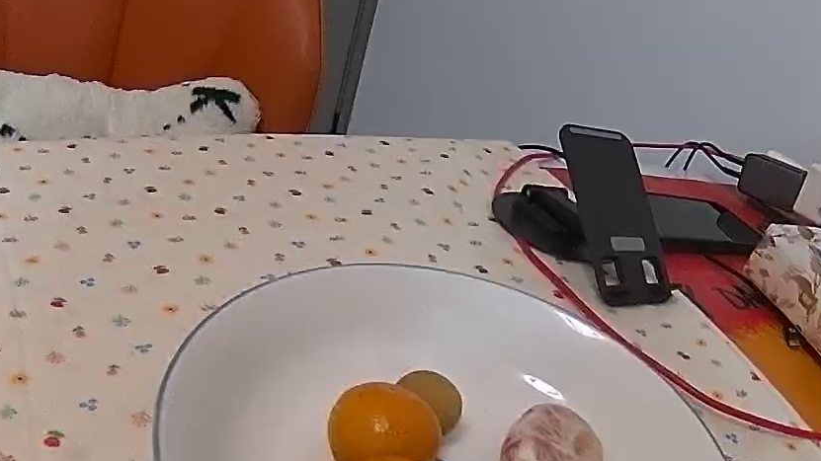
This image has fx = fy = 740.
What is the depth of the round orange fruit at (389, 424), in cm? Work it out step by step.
Actual size ≈ 3.7 cm
Endpoints: (328, 428), (438, 421)
Apparent size = sqrt((438 - 328)^2 + (428 - 421)^2) = 110 px
Depth = focal length * actual size / apparent size = 740 * 3.7 / 110 = 24.9 cm
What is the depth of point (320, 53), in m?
0.660
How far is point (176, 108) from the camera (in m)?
0.644
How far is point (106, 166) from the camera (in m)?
0.419
